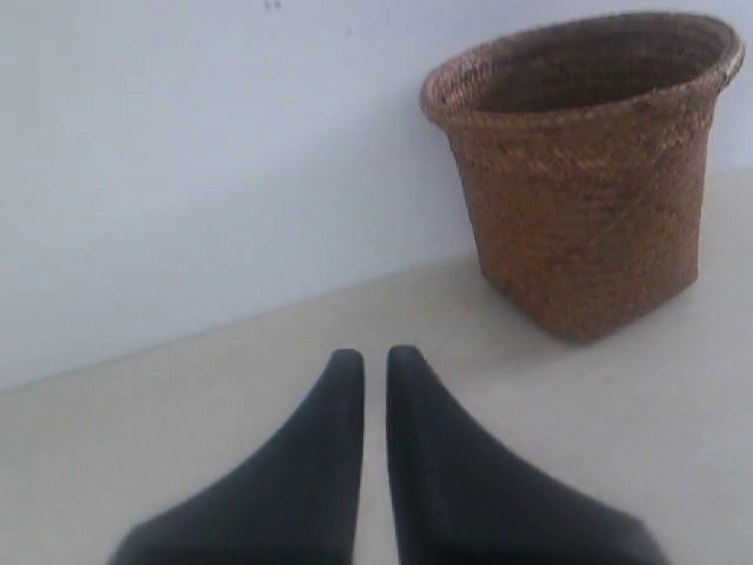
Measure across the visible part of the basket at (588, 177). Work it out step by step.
Physical span ≈ 29.7 cm
Opposite edges: (563, 24), (665, 301)
Span in pixels = √((665 − 563)² + (301 − 24)²) = 295 px
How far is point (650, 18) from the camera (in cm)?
56.0
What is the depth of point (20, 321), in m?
0.643
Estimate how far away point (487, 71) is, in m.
0.603
